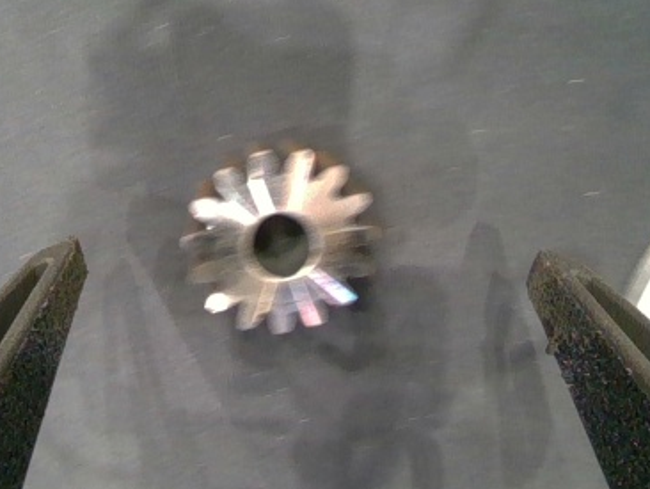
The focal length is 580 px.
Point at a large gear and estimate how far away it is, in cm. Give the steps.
Location: (277, 246)
Edges: (192, 259), (357, 223)
Span in the image = sqrt((357 - 192)^2 + (259 - 223)^2) = 169 px
Physical span: about 3.7 cm
Distance from the camera = focal length * physical span / span in the image = 580 * 3.7 / 169 = 12.7 cm
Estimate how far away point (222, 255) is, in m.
0.127
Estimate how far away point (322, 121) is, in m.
0.145
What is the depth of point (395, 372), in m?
0.171
